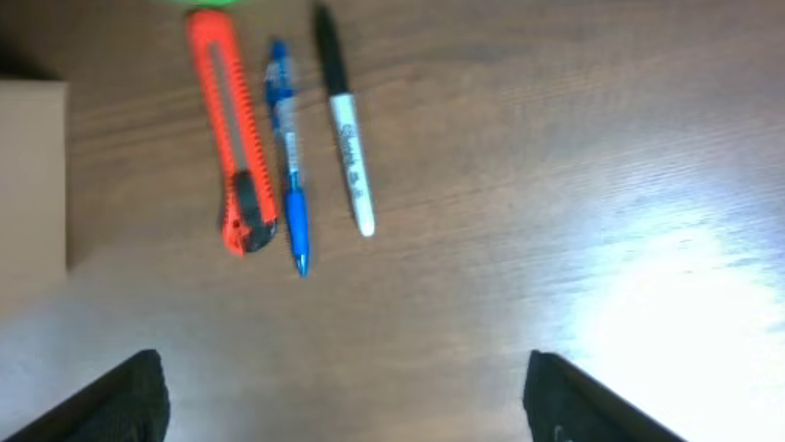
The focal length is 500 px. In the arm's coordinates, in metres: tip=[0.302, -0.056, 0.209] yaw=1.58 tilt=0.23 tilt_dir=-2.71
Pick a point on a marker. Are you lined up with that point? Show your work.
Marker: at (328, 40)
Where the gripper would land: (386, 172)
Gap right in the image ≈ -0.035 m
Gap up in the image ≈ 0.077 m
Image right, in the arm's axes = (cos(yaw), sin(yaw)) = (cos(1.58), sin(1.58)) = (-0.009, 1.000)
Image up, in the arm's axes = (-sin(yaw), cos(yaw)) = (-1.000, -0.009)
Move = gap right × image right + gap up × image up = -0.035 × (-0.009, 1.000) + 0.077 × (-1.000, -0.009) = (-0.077, -0.036) m
New position = tip + move = (0.302, -0.056) + (-0.077, -0.036) = (0.225, -0.092) m
Length of the move = √((-0.077)² + (-0.036)²) = 0.085 m
Lined up (within 0.02 m)? 0.085 ≥ 0.02, so no
